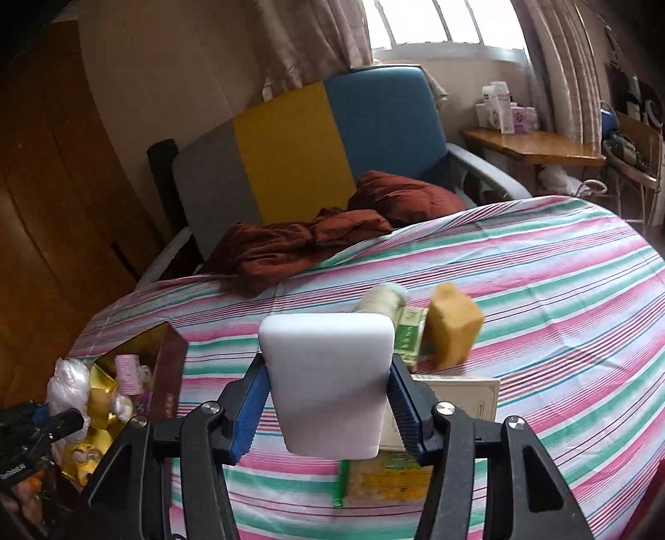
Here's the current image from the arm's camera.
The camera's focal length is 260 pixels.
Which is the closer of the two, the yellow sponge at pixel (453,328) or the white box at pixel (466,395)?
The white box.
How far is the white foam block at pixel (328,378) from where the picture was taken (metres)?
~0.106 metres.
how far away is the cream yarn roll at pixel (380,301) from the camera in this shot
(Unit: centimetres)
~26.5 centimetres.
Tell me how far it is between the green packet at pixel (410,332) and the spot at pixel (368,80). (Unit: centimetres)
~89.8 centimetres.
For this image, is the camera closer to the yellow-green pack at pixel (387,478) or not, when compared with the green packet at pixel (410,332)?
Yes.
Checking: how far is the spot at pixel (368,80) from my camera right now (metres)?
~0.671 metres.
